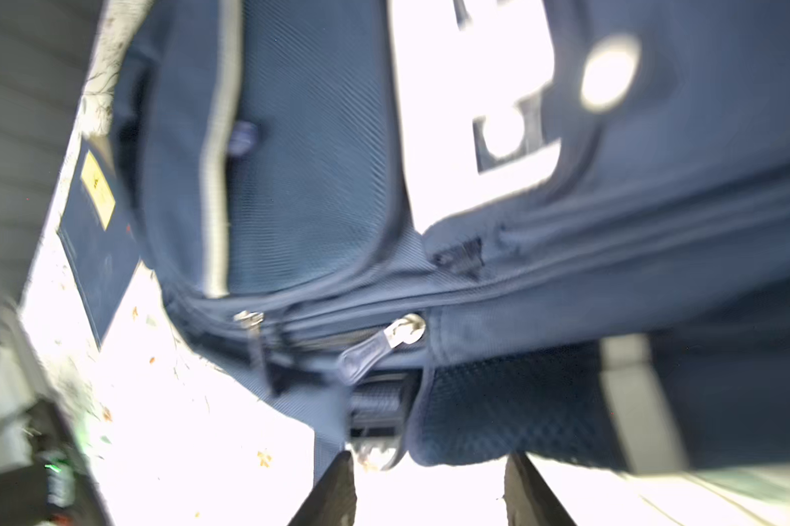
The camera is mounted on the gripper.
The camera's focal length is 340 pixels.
Seen from the camera, the buckle located at x=380, y=402 lies at a depth of 5 inches.
To center on the buckle located at x=380, y=402, the arm must translate left.
